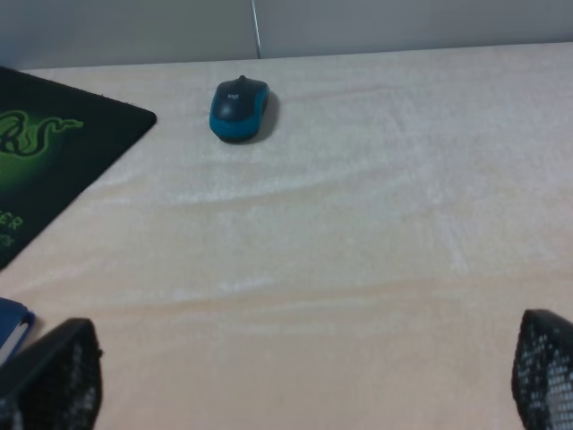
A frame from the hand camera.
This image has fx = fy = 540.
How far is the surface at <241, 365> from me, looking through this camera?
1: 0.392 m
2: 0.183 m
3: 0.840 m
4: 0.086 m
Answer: 1
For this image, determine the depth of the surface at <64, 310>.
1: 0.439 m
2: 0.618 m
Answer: 1
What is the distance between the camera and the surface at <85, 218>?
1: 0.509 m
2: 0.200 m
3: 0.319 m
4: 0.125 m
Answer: 1
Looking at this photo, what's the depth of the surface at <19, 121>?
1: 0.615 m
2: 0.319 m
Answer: 1
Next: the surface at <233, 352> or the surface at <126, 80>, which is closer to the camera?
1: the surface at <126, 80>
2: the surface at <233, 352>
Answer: 2
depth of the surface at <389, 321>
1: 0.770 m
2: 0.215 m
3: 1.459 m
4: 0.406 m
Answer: 4
